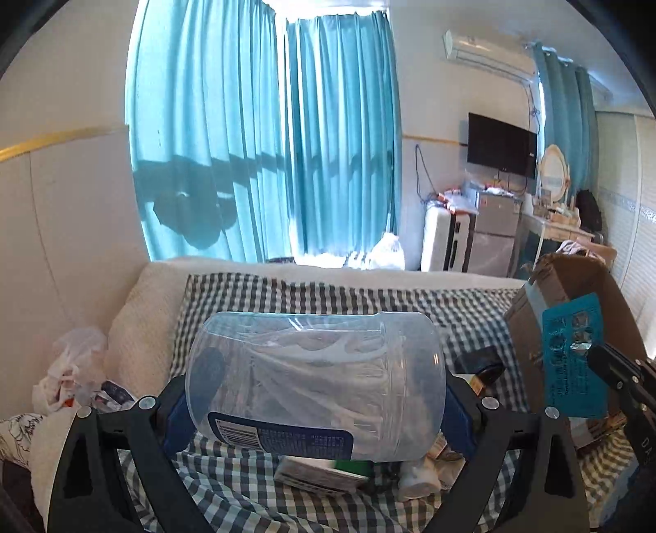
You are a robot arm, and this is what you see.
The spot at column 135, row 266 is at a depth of 58 centimetres.
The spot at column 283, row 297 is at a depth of 45 centimetres.
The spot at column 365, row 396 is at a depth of 7 centimetres.
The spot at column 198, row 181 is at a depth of 87 centimetres.
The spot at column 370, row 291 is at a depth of 47 centimetres.
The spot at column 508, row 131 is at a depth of 133 centimetres.
